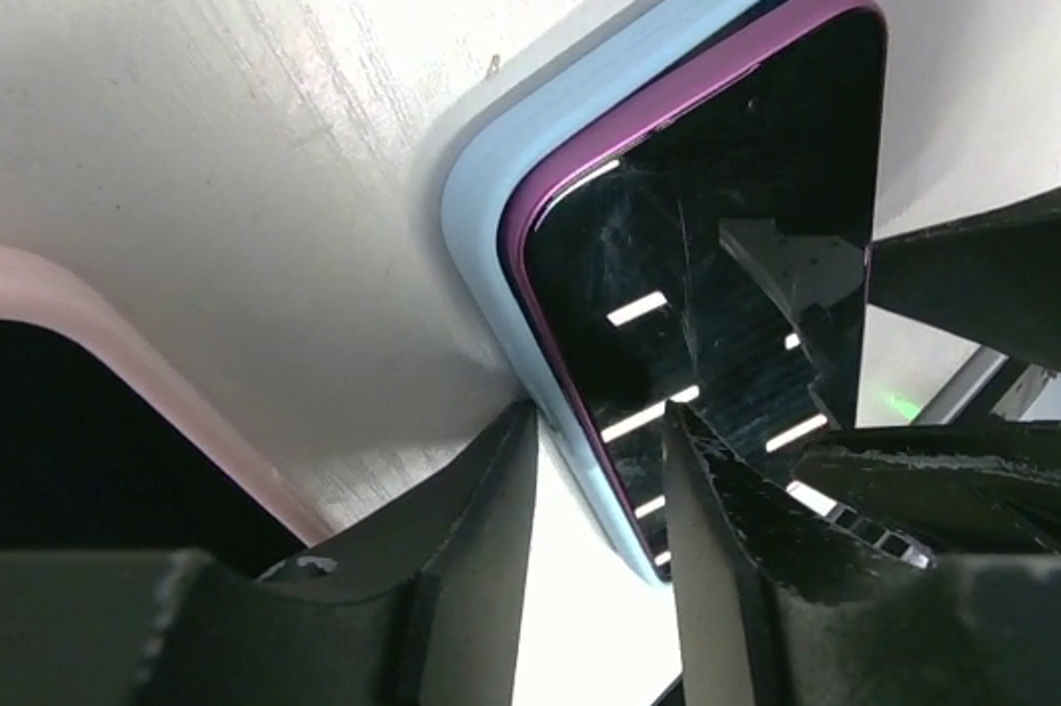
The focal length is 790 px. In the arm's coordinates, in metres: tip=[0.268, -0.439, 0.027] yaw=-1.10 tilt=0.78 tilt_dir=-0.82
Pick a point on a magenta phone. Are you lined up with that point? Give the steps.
Magenta phone: at (683, 245)
Spot straight below the gripper: (597, 416)
Error right in the picture ~ 0.011 m
Error up in the picture ~ 0.038 m
Picture right, in the arm's axes = (cos(yaw), sin(yaw)) = (cos(-1.10), sin(-1.10)) = (0.454, -0.891)
Picture up, in the arm's axes = (-sin(yaw), cos(yaw)) = (0.891, 0.454)
Move = error right * picture right + error up * picture up = 0.011 * (0.454, -0.891) + 0.038 * (0.891, 0.454) = (0.039, 0.007) m
Goal = tip + move = (0.268, -0.439) + (0.039, 0.007) = (0.307, -0.432) m
Distance to move = sqrt(0.039**2 + 0.007**2) = 0.040 m
Lined up (within 0.02 m)? 0.040 >= 0.02, so no
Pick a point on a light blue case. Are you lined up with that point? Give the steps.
Light blue case: at (611, 73)
Spot straight below the gripper: (597, 416)
Error right in the picture ~ 0.006 m
Error up in the picture ~ 0.064 m
Picture right, in the arm's axes = (cos(yaw), sin(yaw)) = (cos(-1.10), sin(-1.10)) = (0.454, -0.891)
Picture up, in the arm's axes = (-sin(yaw), cos(yaw)) = (0.891, 0.454)
Move = error right * picture right + error up * picture up = 0.006 * (0.454, -0.891) + 0.064 * (0.891, 0.454) = (0.060, 0.024) m
Goal = tip + move = (0.268, -0.439) + (0.060, 0.024) = (0.328, -0.415) m
Distance to move = sqrt(0.060**2 + 0.024**2) = 0.065 m
Lined up (within 0.02 m)? 0.065 >= 0.02, so no
